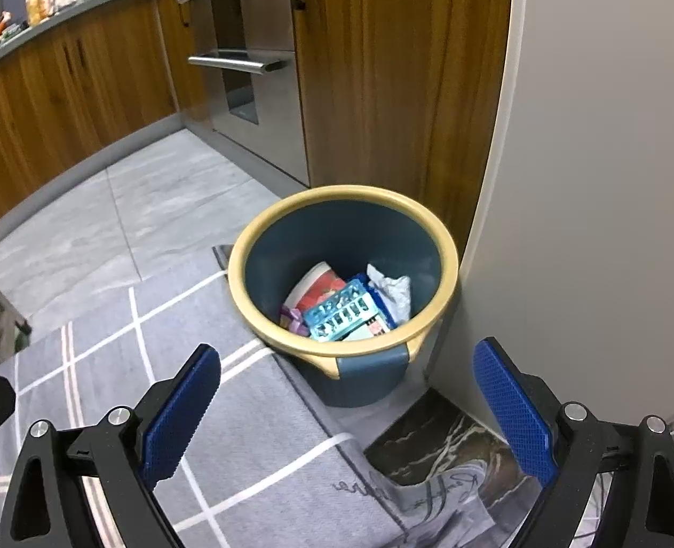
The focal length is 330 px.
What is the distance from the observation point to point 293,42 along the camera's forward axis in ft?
1.55

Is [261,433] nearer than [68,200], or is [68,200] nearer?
[261,433]

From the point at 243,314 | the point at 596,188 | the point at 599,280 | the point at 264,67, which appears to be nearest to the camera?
the point at 596,188

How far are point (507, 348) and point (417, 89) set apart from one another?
1.089 feet

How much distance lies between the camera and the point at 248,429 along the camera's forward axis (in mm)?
266

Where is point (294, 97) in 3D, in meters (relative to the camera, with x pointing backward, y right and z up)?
(-0.568, -0.085, 0.340)

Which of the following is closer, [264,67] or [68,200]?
[264,67]

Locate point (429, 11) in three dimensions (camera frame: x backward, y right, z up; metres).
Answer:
(-0.274, 0.103, 0.297)

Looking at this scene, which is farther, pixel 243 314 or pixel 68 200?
pixel 68 200

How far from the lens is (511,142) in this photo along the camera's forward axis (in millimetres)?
207

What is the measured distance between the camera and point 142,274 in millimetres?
733

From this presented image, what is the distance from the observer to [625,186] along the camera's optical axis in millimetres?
151

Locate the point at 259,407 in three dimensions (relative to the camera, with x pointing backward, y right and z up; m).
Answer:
(-0.280, -0.072, -0.123)

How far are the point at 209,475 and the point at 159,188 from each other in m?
1.04

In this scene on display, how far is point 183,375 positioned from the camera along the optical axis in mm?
91

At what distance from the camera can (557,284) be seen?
23.8cm

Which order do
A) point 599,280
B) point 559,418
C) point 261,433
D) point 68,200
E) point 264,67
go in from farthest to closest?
point 68,200 → point 264,67 → point 261,433 → point 599,280 → point 559,418

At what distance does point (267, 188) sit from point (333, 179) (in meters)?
0.38

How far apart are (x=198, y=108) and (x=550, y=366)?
1.29 metres

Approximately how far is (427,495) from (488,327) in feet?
0.63

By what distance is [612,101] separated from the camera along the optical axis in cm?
12.8

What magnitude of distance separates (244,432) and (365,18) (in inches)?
19.90

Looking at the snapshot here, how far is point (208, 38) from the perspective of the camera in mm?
705
